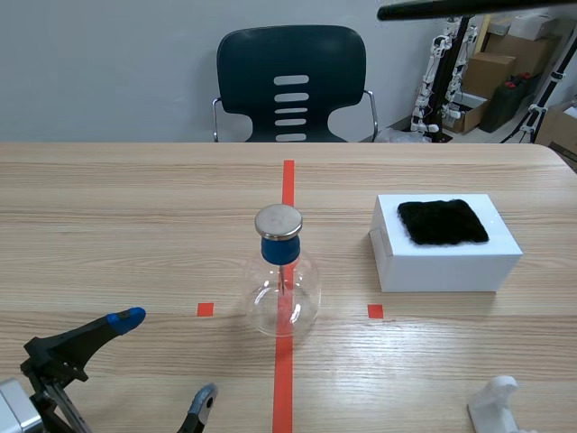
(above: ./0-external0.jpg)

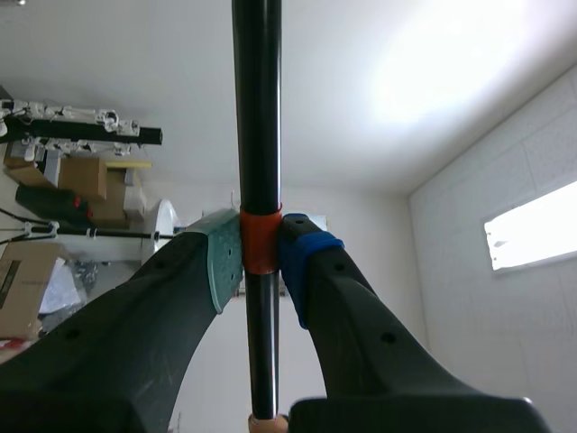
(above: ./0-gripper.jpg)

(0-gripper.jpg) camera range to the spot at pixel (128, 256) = 7.0 feet
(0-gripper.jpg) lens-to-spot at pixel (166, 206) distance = 7.0 feet
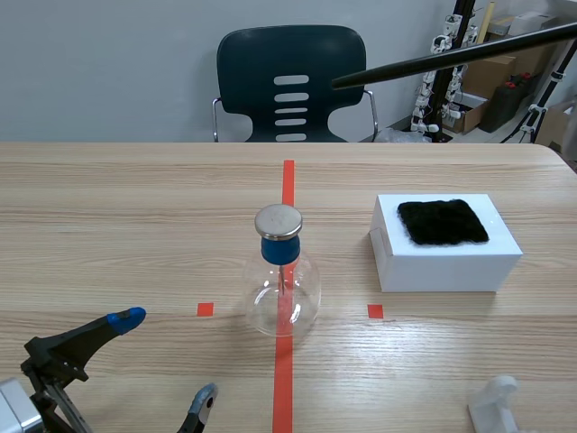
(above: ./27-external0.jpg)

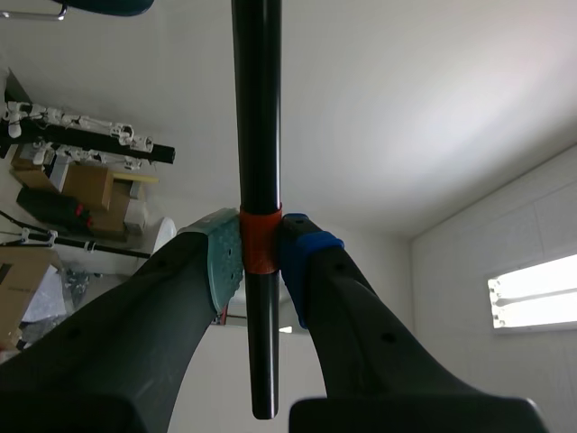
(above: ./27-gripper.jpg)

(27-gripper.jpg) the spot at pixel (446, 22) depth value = 3.6 feet
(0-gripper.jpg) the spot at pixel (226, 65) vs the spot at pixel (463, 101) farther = the spot at pixel (463, 101)
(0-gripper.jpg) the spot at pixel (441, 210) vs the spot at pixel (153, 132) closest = the spot at pixel (153, 132)
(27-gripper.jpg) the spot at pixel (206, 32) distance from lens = 4.0 feet
